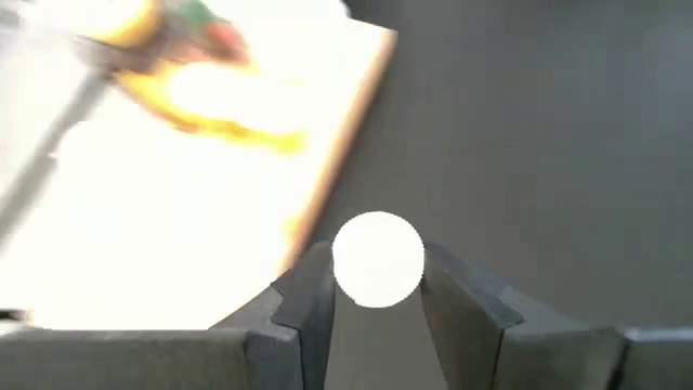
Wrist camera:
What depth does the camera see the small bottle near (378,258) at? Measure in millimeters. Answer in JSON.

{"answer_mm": 95}

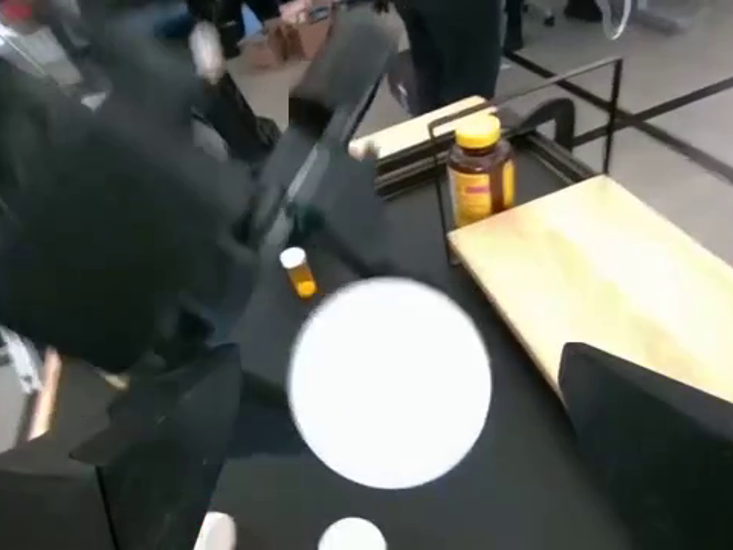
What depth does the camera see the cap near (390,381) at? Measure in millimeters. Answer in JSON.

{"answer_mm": 115}

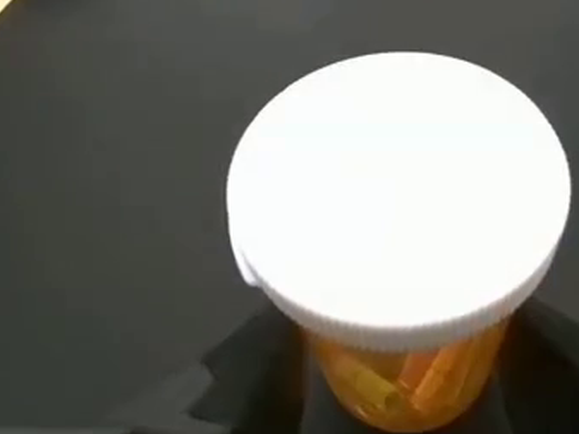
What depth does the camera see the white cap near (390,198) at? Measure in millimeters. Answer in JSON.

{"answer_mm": 73}

